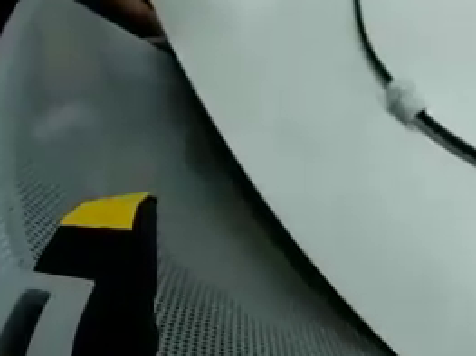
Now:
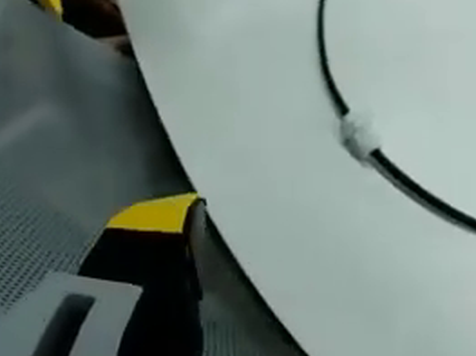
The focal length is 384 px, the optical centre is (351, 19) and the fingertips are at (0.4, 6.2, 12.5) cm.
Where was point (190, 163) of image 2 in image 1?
[235, 143]
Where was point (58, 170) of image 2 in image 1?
[97, 155]
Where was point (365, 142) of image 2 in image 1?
[411, 105]
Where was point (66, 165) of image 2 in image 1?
[102, 149]
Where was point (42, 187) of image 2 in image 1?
[80, 170]
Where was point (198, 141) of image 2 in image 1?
[242, 124]
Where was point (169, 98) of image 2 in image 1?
[207, 83]
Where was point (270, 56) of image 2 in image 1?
[309, 34]
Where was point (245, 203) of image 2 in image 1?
[294, 177]
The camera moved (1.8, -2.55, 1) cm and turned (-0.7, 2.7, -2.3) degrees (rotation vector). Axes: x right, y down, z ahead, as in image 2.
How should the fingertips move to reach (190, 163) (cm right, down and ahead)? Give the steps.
Match in image 1: (235, 143)
Lens distortion: too large to triangulate
Depth by eye ≈ 27.1 cm
Right of the camera ≈ -12.8 cm
Down from the camera ≈ 11.5 cm
Offset = (right, down, depth) − fingertips = (-12.8, 11.5, 27.1) − (0.4, 6.2, 12.5) = (-13.2, 5.3, 14.6) cm
Between the fingers? no
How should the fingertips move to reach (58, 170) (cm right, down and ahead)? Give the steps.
Match in image 1: (97, 155)
Lens distortion: too large to triangulate
Depth by eye ≈ 21.2 cm
Right of the camera ≈ -22.4 cm
Down from the camera ≈ 11.6 cm
Offset = (right, down, depth) − fingertips = (-22.4, 11.6, 21.2) − (0.4, 6.2, 12.5) = (-22.8, 5.4, 8.7) cm
Between the fingers? no
